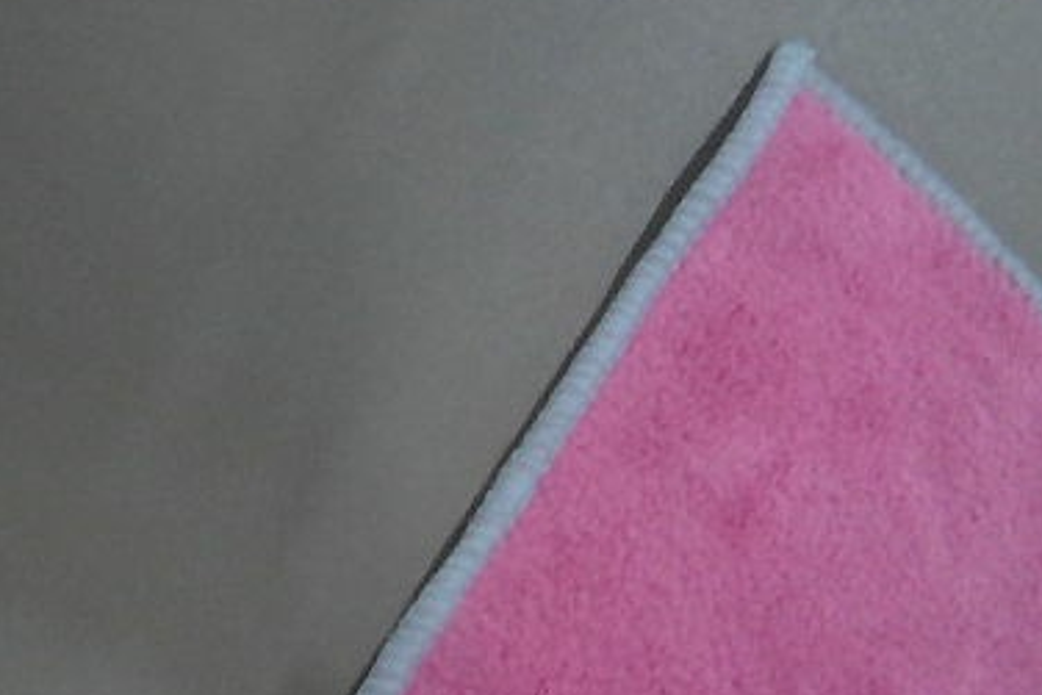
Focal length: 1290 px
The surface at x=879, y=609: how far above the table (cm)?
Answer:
0.0 cm
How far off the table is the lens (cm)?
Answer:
20.3 cm
